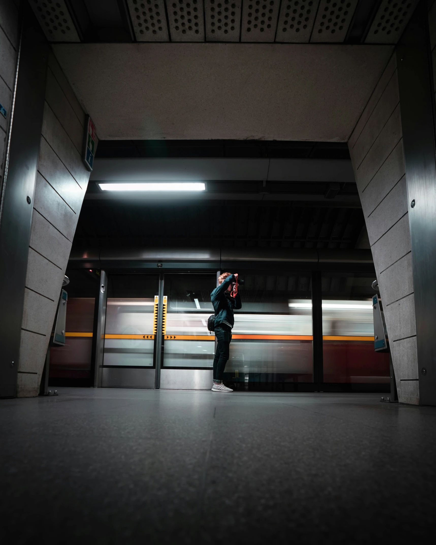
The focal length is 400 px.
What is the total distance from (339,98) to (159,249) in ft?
16.0

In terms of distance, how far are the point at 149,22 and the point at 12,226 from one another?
6.66ft

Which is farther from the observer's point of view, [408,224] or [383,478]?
[408,224]

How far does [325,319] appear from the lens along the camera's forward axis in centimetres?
818

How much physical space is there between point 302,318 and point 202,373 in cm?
229

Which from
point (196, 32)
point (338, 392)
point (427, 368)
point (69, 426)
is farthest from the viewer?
point (338, 392)

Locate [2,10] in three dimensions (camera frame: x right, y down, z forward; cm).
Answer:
(-151, -184, 282)

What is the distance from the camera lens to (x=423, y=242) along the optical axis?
287 centimetres

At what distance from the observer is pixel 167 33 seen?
345cm

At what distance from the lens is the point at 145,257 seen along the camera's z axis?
8070 mm

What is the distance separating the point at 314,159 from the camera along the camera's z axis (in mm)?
5371

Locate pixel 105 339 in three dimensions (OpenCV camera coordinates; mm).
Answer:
(-2302, 1378, 8258)

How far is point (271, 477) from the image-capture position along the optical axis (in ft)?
2.23

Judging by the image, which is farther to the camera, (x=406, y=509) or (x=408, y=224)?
(x=408, y=224)

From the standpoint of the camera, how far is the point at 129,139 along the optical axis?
15.7 feet

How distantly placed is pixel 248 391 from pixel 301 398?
337cm

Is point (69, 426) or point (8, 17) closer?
point (69, 426)

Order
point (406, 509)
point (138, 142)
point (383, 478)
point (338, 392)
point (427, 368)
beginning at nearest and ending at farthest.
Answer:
point (406, 509)
point (383, 478)
point (427, 368)
point (138, 142)
point (338, 392)

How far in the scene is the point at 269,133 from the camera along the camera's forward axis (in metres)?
4.62

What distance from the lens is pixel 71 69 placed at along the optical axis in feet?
12.5

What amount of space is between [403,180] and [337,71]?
4.19 ft

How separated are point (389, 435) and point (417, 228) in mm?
2124

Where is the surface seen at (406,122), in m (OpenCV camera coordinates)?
(1.52, -1.21, 3.23)
